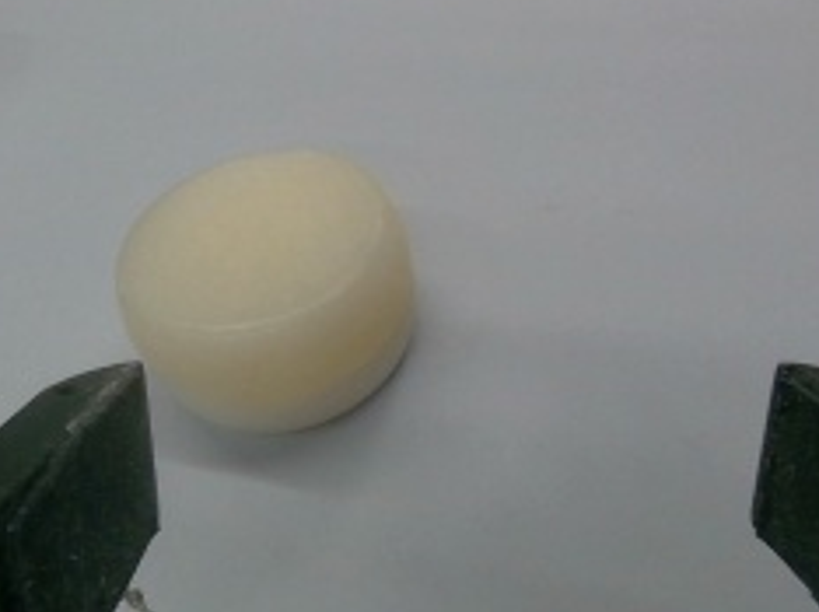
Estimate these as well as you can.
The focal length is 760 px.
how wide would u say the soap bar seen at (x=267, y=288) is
61 mm
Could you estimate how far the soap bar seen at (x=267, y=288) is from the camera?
155 mm
